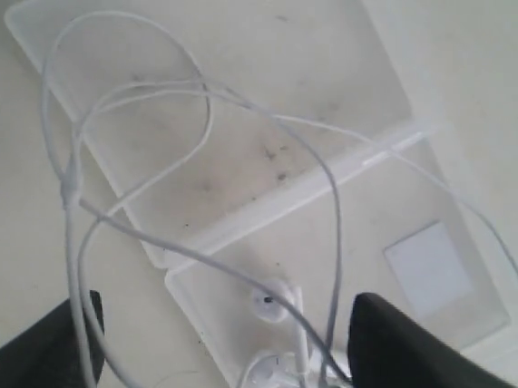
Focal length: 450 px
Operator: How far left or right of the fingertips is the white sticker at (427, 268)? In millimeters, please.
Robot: 79 mm right.
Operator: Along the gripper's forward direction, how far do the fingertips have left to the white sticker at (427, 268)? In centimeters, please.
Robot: About 5.3 cm.
